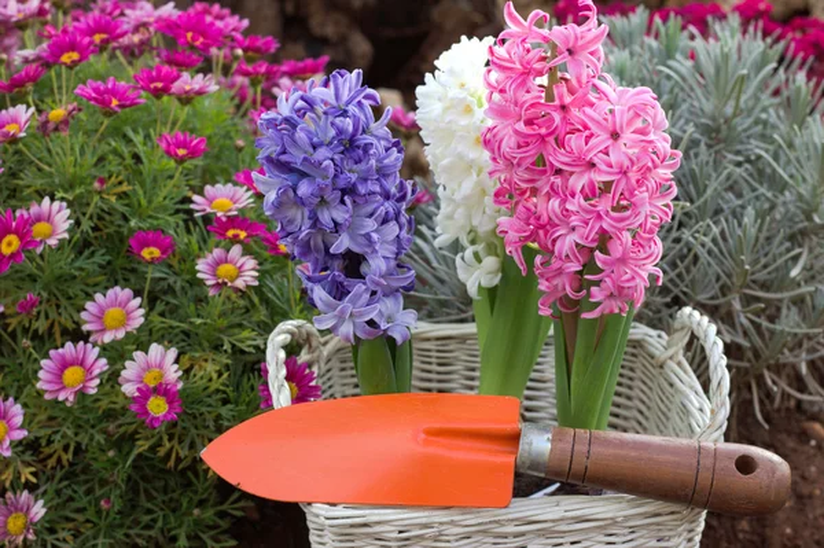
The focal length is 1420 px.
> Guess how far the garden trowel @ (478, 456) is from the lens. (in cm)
72.4
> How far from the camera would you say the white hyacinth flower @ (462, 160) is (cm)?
77.3
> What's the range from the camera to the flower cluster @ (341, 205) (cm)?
72.9
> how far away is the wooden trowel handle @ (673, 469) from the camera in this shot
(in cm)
69.3
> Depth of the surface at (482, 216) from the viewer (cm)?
78.6
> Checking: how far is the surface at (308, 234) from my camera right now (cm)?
74.0
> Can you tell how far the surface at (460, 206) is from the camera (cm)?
78.8
